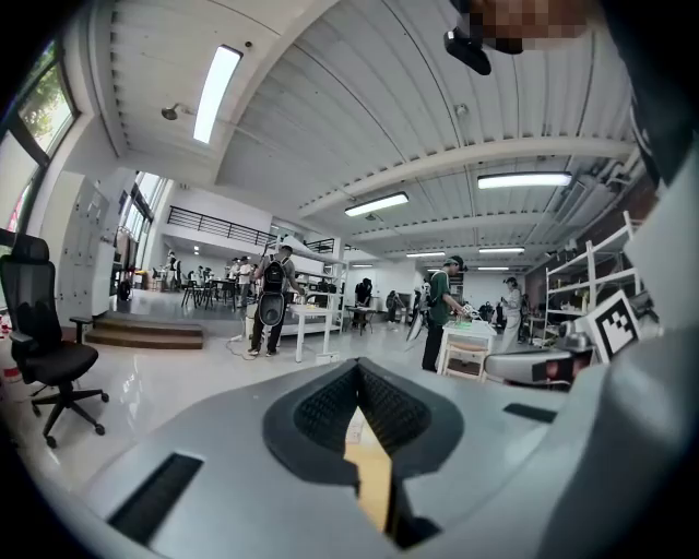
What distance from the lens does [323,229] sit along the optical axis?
4245 millimetres

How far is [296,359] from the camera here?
2.150 meters

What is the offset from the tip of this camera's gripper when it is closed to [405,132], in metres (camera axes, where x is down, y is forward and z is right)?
(-1.718, 1.357, 0.595)

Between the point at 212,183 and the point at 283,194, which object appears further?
the point at 283,194

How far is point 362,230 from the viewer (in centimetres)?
460.9

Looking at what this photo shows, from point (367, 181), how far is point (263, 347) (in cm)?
316.8

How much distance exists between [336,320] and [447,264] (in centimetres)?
323.8

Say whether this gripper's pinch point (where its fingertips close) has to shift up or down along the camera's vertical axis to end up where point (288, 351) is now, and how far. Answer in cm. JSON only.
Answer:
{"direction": "down", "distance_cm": 115.4}

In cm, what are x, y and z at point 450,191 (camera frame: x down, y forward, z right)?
(-146.8, 235.9, 165.0)

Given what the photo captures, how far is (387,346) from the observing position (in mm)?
3247

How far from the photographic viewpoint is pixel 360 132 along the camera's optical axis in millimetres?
1552

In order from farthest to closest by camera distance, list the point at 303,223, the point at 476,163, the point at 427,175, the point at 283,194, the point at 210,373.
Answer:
the point at 303,223 → the point at 283,194 → the point at 427,175 → the point at 476,163 → the point at 210,373

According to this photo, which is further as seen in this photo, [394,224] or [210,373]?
[394,224]

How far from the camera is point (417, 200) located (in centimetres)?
281.5

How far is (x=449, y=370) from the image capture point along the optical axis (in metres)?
1.385

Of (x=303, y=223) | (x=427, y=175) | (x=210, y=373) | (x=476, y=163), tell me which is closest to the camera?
(x=210, y=373)

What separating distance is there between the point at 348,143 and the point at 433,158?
3.553ft

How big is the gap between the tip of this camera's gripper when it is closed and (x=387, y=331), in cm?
490.0

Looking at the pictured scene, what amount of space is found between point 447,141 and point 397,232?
2.639 meters

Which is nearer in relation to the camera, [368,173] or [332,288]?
[368,173]

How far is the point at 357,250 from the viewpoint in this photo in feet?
17.581

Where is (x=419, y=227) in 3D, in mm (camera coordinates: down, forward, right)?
(-1212, 3682, 1602)

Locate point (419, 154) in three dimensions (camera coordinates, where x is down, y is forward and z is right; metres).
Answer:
(-1.610, 1.755, 0.870)

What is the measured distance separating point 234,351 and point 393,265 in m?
4.593

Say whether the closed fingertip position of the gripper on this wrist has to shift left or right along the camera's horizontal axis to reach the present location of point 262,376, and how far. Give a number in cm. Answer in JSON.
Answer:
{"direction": "left", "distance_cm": 106.1}

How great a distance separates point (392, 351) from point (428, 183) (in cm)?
306.2

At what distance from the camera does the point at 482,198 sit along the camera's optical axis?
2.295m
